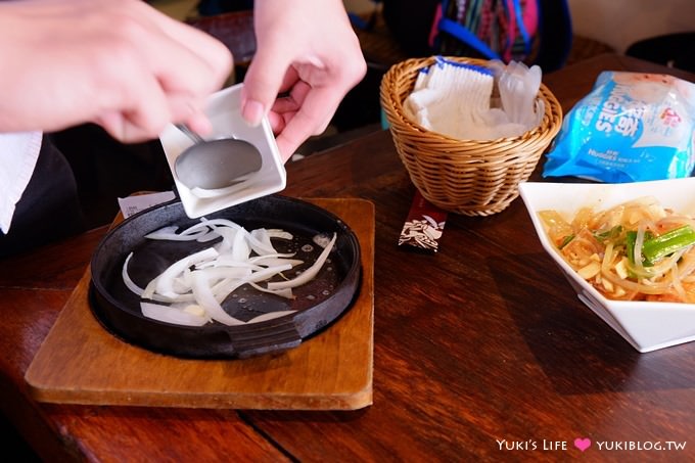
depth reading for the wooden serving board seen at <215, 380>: 686 mm
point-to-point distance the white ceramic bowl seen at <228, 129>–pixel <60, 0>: 168 mm
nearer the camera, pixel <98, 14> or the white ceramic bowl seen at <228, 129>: Pixel <98, 14>
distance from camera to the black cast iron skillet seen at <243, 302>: 755 mm
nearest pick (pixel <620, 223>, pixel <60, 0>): Pixel <60, 0>
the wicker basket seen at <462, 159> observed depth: 823 mm
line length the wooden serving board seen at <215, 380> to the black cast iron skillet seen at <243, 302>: 85 mm
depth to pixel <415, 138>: 833 mm
